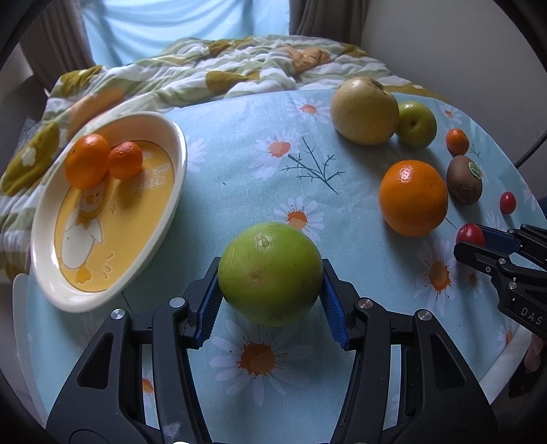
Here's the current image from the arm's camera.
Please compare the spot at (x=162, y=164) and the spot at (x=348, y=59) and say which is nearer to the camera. the spot at (x=162, y=164)
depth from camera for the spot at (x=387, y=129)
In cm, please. 16.2 centimetres
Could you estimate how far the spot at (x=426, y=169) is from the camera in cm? 11.7 centimetres
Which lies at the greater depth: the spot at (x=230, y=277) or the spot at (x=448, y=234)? the spot at (x=448, y=234)
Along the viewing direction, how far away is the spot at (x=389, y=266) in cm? 13.4 centimetres
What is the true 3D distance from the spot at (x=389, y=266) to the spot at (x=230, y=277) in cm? 11.6 centimetres
